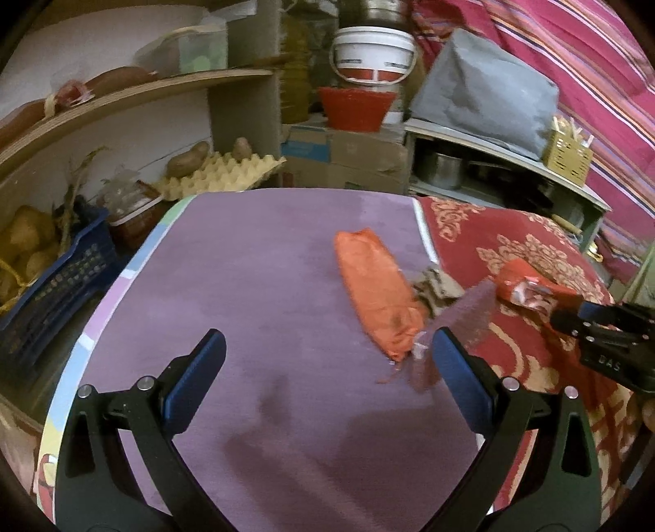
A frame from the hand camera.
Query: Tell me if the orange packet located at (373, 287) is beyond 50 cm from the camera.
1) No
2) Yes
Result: 1)
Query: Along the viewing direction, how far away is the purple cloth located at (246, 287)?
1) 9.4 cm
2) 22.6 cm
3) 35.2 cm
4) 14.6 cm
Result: 2)
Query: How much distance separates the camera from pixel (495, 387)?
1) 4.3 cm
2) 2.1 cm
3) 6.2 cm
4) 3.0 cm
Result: 3)
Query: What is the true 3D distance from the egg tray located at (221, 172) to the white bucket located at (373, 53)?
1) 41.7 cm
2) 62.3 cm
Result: 2)
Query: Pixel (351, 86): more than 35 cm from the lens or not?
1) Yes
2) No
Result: 1)
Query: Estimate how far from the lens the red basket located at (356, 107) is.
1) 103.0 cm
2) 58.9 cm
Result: 2)
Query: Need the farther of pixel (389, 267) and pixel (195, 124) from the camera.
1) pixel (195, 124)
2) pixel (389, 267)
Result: 1)
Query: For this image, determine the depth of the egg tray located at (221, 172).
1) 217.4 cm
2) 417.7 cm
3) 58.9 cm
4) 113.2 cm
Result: 3)
